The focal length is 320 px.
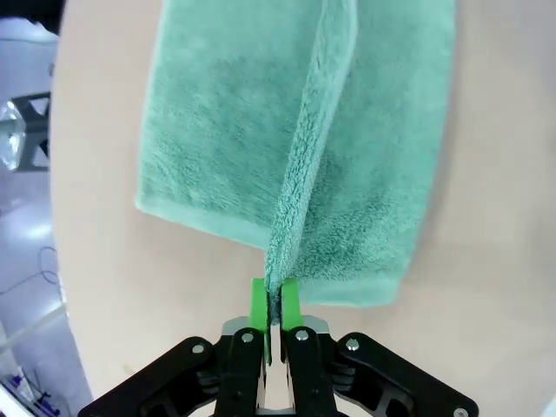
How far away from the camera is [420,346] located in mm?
221

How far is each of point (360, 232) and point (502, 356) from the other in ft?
0.588

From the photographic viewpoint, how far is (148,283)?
0.275 meters

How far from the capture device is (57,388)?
2.079 meters

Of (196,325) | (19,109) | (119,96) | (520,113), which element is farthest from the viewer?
(19,109)

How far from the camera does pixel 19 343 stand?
2.100 metres

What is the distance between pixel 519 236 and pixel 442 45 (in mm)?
146

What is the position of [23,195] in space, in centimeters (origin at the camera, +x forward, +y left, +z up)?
(154.9, 161.3, 11.8)

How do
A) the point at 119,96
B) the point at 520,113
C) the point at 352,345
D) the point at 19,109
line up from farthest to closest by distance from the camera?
the point at 19,109 → the point at 119,96 → the point at 520,113 → the point at 352,345

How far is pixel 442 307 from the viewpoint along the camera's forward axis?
21.0cm

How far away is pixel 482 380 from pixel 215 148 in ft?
0.991

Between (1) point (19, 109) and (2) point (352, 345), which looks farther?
(1) point (19, 109)

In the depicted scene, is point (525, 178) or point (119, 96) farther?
point (119, 96)

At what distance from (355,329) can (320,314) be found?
0.031 meters

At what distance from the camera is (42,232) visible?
1563 millimetres

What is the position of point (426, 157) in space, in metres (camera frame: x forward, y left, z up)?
(0.189, -0.098, 0.037)

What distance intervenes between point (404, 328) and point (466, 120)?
16.0 centimetres

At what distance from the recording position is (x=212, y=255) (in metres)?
0.249

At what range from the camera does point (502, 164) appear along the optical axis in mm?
177

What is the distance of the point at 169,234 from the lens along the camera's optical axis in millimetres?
255

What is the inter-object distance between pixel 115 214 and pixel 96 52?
0.156 m

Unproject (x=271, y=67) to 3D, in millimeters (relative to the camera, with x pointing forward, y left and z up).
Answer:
(194, 4, 97)

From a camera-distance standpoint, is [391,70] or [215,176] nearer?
[391,70]
